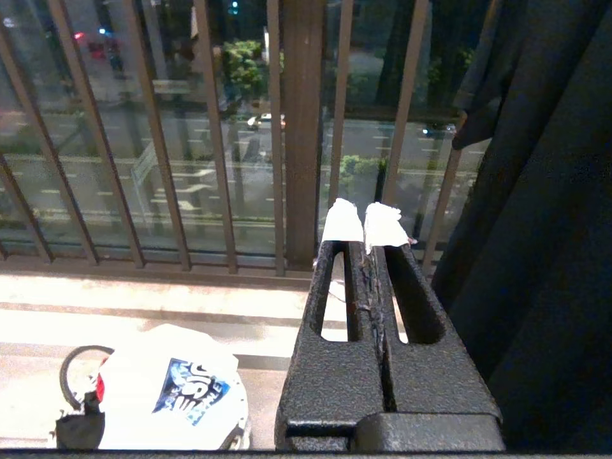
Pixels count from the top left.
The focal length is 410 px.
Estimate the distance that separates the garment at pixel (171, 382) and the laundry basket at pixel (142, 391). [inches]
2.1

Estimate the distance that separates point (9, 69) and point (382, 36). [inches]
28.4

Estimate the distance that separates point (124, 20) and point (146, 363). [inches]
25.8

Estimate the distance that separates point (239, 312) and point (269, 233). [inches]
9.0

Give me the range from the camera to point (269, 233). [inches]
43.3

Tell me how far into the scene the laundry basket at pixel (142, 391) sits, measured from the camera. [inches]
31.8

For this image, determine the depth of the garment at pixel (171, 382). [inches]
32.5

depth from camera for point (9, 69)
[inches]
32.5

